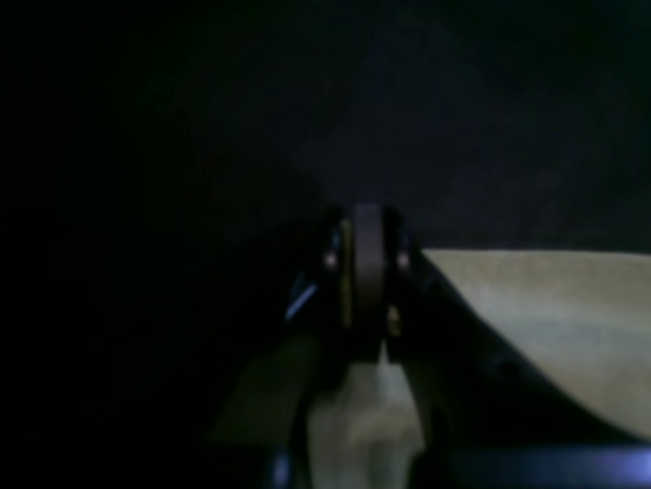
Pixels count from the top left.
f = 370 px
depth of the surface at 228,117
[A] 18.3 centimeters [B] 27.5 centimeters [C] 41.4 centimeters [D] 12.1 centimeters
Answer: D
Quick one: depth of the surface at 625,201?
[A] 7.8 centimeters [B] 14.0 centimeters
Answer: B
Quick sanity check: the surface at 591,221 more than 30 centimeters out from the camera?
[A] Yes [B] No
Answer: B
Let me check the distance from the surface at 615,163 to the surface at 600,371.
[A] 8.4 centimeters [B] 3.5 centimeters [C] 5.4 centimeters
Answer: A
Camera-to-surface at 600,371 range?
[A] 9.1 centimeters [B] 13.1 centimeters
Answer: B
